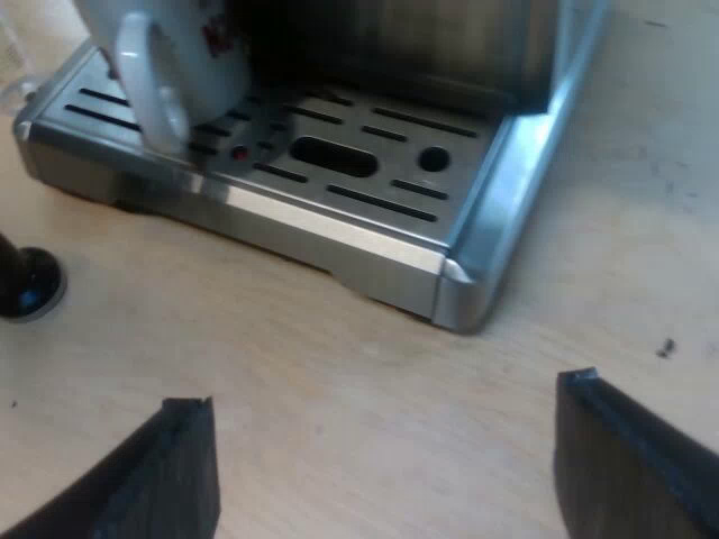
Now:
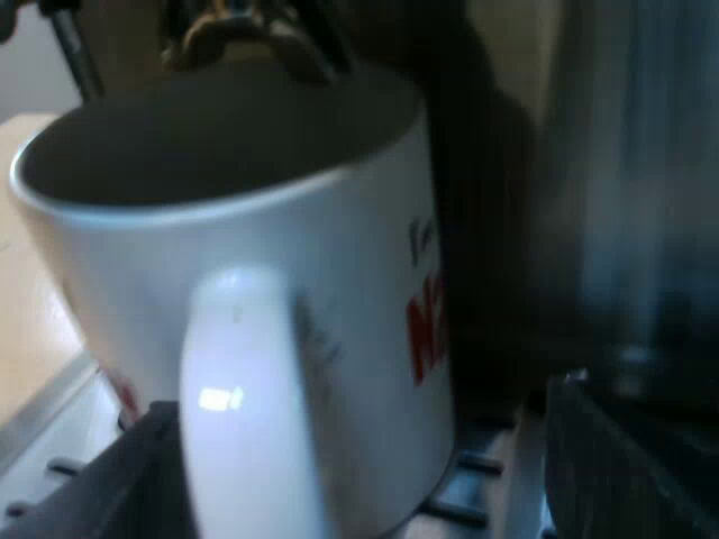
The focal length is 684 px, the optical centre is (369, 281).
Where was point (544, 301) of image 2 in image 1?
[294, 28]
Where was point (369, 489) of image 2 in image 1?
[200, 99]
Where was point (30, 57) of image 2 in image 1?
out of view
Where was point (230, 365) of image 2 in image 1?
[130, 46]
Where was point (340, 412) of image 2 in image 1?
[180, 67]
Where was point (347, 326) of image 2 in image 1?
[177, 36]
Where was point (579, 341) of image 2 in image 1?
[312, 48]
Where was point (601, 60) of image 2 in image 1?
out of view
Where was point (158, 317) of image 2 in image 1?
[112, 29]
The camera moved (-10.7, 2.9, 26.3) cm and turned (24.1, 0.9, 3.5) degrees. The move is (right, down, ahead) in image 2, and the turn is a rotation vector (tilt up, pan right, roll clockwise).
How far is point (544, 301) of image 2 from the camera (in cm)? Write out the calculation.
Same point in image 1: (294, 28)
Lens distortion: small
Without the rotation = (294, 28) rotated by (-24.1, -0.9, -3.5) degrees = (282, 331)
Disparity in x = 282 - 544 = -262 px
Pixels from centre = 282 - 369 = -87 px
Depth = (focal length * move right - pixels from centre * move ahead) / disparity = (684 * (-10.7) - (-87) * 26.3) / (-262) = (-7318.8 - (-2288.1)) / (-262) = -5030.7 / (-262) = 19.2 cm
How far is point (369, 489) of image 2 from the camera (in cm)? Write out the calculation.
Same point in image 1: (200, 99)
Lens distortion: small
Without the rotation = (200, 99) rotated by (-24.1, -0.9, -3.5) degrees = (190, 402)
Disparity in x = 190 - 369 = -179 px
Pixels from centre = 190 - 369 = -179 px
Depth = (focal length * move right - pixels from centre * move ahead) / disparity = (684 * (-10.7) - (-179) * 26.3) / (-179) = (-7318.8 - (-4707.7)) / (-179) = -2611.1 / (-179) = 14.6 cm
